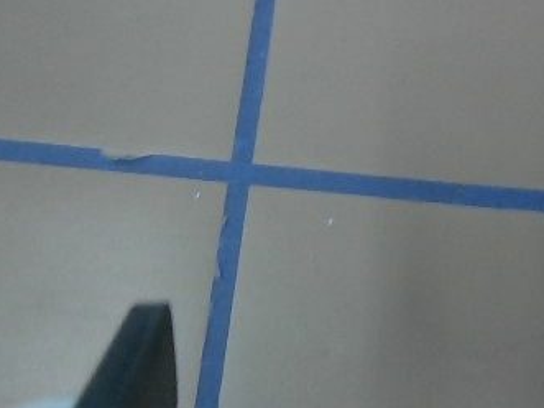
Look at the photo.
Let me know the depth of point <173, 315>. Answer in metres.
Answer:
Maybe 0.349 meters.
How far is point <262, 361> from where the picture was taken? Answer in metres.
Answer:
About 0.338 meters from the camera.
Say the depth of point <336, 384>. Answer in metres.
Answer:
Close to 0.334 meters.
